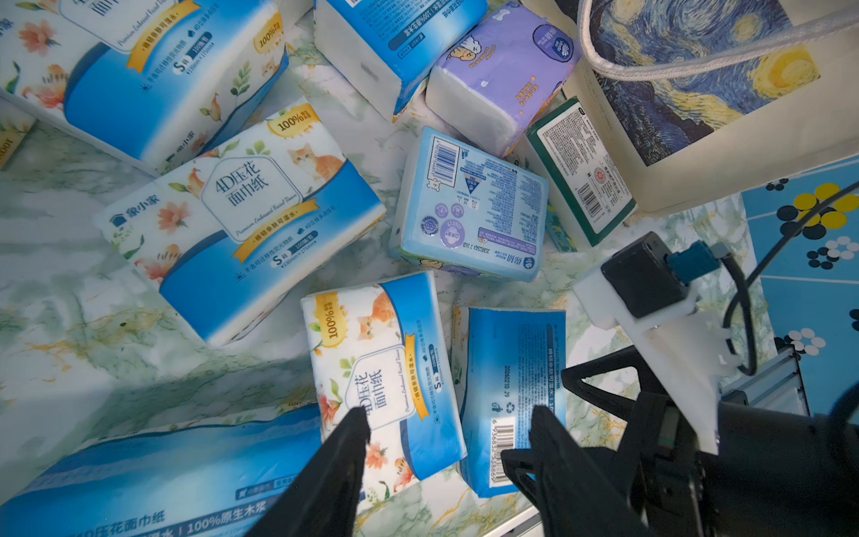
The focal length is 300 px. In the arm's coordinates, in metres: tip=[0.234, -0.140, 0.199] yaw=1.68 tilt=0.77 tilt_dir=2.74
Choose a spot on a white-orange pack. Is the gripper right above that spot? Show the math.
White-orange pack: pixel (381, 371)
Spot straight below the gripper: (368, 365)
Error right in the picture ≈ 0.010 m
Error up in the picture ≈ -0.005 m
Picture right, in the arm's axes = (cos(yaw), sin(yaw)) = (cos(1.68), sin(1.68)) = (-0.109, 0.994)
Picture up, in the arm's axes = (-sin(yaw), cos(yaw)) = (-0.994, -0.109)
Move = error right × picture right + error up × picture up = 0.010 × (-0.109, 0.994) + (-0.005) × (-0.994, -0.109) = (0.004, 0.010) m
Target = tip + move = (0.234, -0.140) + (0.004, 0.010) = (0.238, -0.130) m
Length of the move = √(0.004² + 0.010²) = 0.011 m
Lined up (within 0.02 m)? 0.011 < 0.02, so yes
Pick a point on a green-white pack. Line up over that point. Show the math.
Green-white pack: pixel (582, 172)
Spot straight below the gripper: (368, 365)
Error right in the picture ≈ 0.220 m
Error up in the picture ≈ 0.169 m
Picture right, in the arm's axes = (cos(yaw), sin(yaw)) = (cos(1.68), sin(1.68)) = (-0.109, 0.994)
Picture up, in the arm's axes = (-sin(yaw), cos(yaw)) = (-0.994, -0.109)
Move = error right × picture right + error up × picture up = 0.220 × (-0.109, 0.994) + 0.169 × (-0.994, -0.109) = (-0.192, 0.200) m
Target = tip + move = (0.234, -0.140) + (-0.192, 0.200) = (0.042, 0.060) m
Length of the move = √((-0.192)² + 0.200²) = 0.277 m
Already lined up (within 0.02 m)? 0.277 ≥ 0.02, so no
